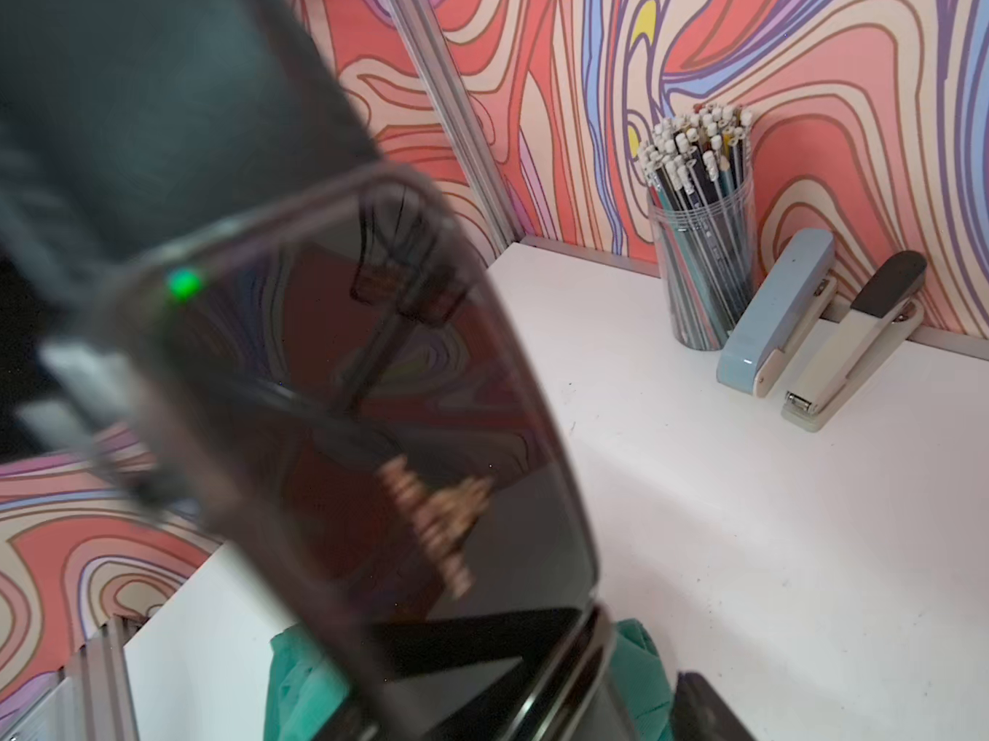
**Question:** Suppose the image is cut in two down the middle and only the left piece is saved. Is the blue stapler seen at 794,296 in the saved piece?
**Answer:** No.

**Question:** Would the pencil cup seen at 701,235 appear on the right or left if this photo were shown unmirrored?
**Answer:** Right.

